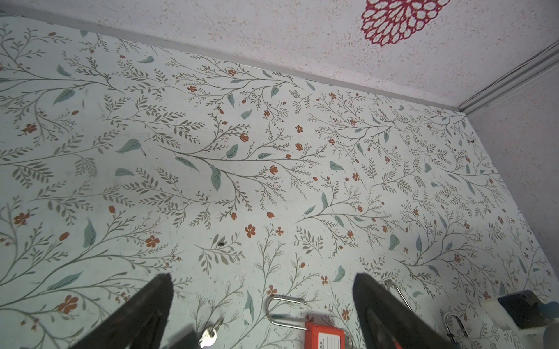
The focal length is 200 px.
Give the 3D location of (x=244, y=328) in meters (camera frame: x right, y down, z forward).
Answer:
(-0.021, 0.179, 0.240)

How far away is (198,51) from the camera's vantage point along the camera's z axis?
0.404 metres

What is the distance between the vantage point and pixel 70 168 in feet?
0.830

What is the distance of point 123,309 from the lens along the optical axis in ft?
0.199

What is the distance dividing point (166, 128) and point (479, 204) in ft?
2.280

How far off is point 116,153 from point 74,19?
0.932 ft

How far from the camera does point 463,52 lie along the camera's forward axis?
0.492m

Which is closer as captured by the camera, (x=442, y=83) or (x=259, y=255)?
(x=259, y=255)

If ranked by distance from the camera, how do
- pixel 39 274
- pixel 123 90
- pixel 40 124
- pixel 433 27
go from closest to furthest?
pixel 39 274 → pixel 40 124 → pixel 123 90 → pixel 433 27

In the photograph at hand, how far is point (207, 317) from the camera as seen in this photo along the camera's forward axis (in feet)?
0.766

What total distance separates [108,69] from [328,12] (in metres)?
0.419

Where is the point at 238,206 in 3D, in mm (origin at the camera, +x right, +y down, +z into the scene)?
(-36, 48, 296)

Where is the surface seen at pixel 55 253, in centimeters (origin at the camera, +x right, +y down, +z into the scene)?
(-23.0, 8.4, 21.7)

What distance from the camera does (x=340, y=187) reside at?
365 millimetres

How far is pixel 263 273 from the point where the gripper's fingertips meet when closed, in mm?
193

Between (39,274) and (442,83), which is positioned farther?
(442,83)

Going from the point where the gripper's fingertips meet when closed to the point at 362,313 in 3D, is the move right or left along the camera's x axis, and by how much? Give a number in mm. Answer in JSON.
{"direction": "right", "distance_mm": 45}

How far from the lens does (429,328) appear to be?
2.37 inches

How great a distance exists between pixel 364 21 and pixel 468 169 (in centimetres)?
43.9

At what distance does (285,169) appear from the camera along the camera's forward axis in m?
0.345

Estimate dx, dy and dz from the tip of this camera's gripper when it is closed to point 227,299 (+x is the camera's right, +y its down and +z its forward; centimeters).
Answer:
(-4.3, 9.9, 15.2)

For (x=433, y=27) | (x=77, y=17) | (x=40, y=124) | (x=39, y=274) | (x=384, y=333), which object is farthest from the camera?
(x=433, y=27)

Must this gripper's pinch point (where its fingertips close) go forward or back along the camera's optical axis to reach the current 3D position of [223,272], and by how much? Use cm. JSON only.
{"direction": "forward", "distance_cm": 16.2}

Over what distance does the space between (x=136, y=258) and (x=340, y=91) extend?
505 mm

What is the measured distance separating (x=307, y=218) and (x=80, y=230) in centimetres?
30.1

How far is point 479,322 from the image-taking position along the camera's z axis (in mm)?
336

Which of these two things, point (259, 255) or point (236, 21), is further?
point (236, 21)
